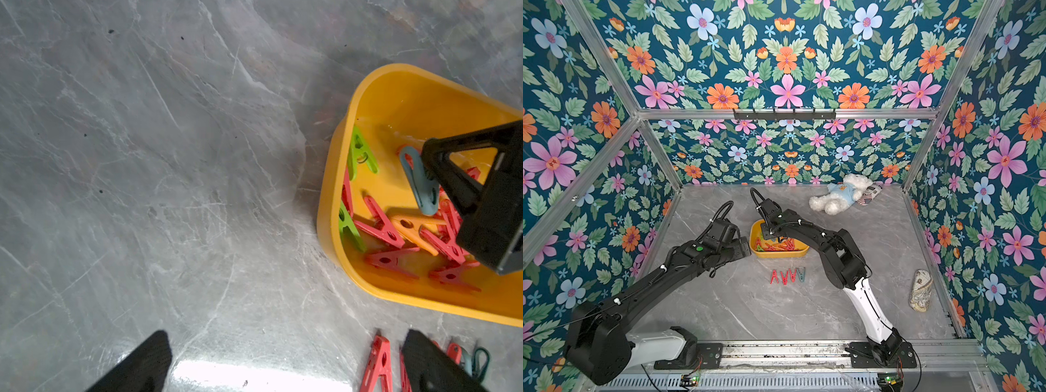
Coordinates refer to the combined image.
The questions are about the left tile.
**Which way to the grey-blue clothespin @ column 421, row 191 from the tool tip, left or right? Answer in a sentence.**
In this image, the grey-blue clothespin @ column 421, row 191 sits on the gripper's right.

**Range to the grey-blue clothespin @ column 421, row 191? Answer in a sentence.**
Seen from the camera, the grey-blue clothespin @ column 421, row 191 lies at a depth of 7.9 inches.

